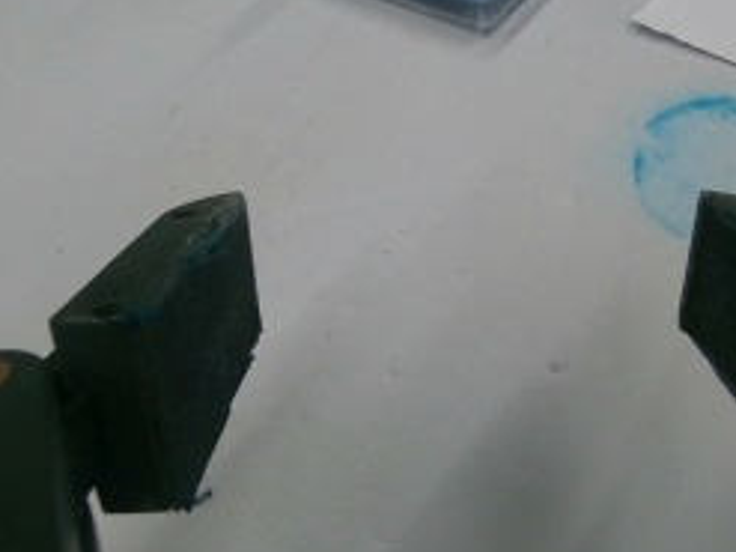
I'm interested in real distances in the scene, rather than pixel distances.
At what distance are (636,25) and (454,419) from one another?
0.13 metres

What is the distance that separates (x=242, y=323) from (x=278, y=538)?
5.7cm

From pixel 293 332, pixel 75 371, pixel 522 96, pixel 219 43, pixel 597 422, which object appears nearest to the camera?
pixel 75 371

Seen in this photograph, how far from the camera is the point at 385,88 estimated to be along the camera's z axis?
201mm

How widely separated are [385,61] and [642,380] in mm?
129

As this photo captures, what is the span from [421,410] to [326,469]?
0.079 feet

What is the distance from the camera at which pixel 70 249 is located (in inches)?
7.79

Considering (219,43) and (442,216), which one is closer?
(442,216)

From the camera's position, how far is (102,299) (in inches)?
3.11

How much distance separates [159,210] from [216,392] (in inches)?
4.58

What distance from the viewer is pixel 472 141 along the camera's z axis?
18.0 centimetres

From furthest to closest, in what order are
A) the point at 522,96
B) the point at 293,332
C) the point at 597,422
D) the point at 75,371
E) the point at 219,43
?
the point at 219,43
the point at 522,96
the point at 293,332
the point at 597,422
the point at 75,371

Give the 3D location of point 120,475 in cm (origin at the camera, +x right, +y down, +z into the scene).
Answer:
(-3.0, 2.4, 8.2)

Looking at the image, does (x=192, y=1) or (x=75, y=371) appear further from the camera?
(x=192, y=1)

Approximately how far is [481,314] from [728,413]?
0.187ft

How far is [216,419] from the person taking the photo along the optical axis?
0.09 metres

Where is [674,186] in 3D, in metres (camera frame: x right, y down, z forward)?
(0.077, -0.023, 0.155)

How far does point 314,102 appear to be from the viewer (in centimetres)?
20.5

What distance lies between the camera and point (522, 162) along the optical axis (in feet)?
0.56

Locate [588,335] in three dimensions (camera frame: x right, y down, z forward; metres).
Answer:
(0.050, 0.013, 0.141)

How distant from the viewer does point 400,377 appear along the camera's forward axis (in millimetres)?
148

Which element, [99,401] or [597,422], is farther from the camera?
[597,422]

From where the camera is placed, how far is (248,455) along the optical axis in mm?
148
